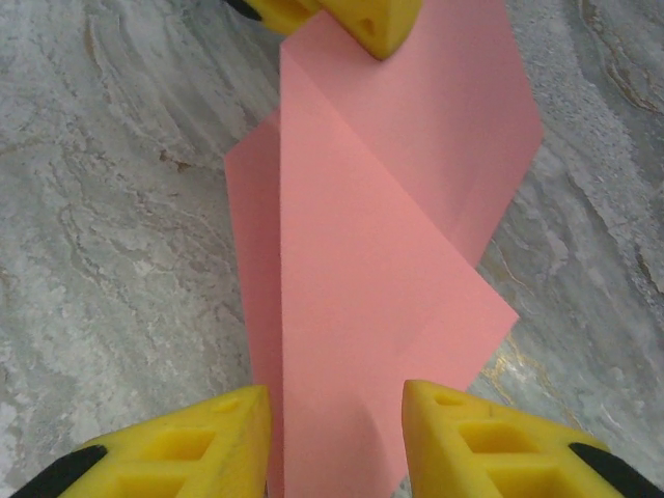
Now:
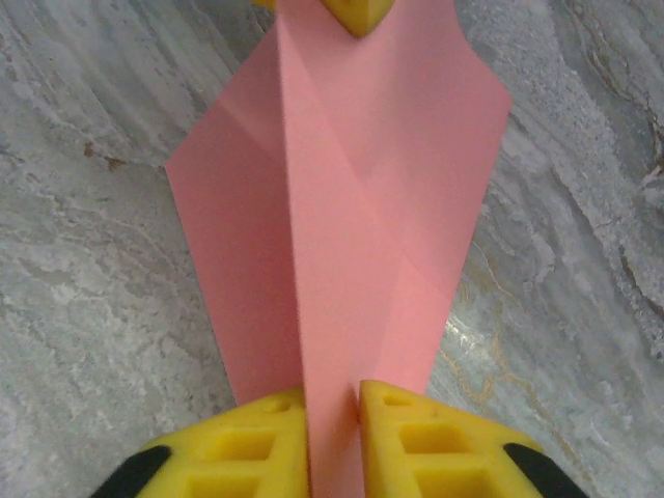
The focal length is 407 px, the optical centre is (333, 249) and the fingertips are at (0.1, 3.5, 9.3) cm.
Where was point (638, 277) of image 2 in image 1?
[654, 274]
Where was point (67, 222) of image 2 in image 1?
[146, 212]
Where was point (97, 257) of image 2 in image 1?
[168, 240]
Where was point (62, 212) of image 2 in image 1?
[142, 204]
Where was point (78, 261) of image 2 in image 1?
[153, 243]
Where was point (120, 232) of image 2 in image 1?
[186, 221]
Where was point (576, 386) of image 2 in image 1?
[587, 370]
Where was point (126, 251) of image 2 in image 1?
[190, 236]
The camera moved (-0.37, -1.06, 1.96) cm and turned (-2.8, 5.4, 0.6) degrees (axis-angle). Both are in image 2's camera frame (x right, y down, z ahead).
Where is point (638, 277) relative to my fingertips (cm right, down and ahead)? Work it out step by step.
Same point in image 1: (654, 274)
Lens distortion: small
Without the rotation = (654, 274) rotated by (2.8, -5.4, -0.6) degrees = (596, 250)
Shift in x = 596 - 638 = -42 px
Pixels from centre = 596 - 333 = 263 px
Depth = (focal length * move right - pixels from centre * move ahead) / shift = (407 * (-0.37) - 263 * 1.96) / (-42) = (-150.59 - 515.48) / (-42) = -666.07 / (-42) = 15.9 cm
Right of the camera ~ 12.1 cm
Down from the camera ~ 1.1 cm
Offset = (right, down, depth) - fingertips = (12.1, 1.1, 15.9) - (0.1, 3.5, 9.3) = (12.0, -2.4, 6.6) cm
Would closing now pinch that exact spot? no
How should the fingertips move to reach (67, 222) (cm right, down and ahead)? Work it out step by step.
Same point in image 1: (146, 212)
Lens distortion: small
Without the rotation = (146, 212) rotated by (2.8, -5.4, -0.6) degrees = (96, 192)
Shift in y = 192 - 222 = -30 px
Pixels from centre = 192 - 249 = -57 px
Depth = (focal length * move down - pixels from centre * move ahead) / shift = (407 * (-1.06) - (-57) * 1.96) / (-30) = (-431.42 - (-111.72)) / (-30) = -319.7 / (-30) = 10.7 cm
Right of the camera = (x - centre x) * depth / focal length = (67 - 333) * 10.7 / 407 = -7.0 cm
Down from the camera = (y - centre y) * depth / focal length = (222 - 249) * 10.7 / 407 = -0.7 cm
Offset = (right, down, depth) - fingertips = (-7.0, -0.7, 10.7) - (0.1, 3.5, 9.3) = (-7.1, -4.2, 1.4) cm
Would closing now pinch that exact spot? no
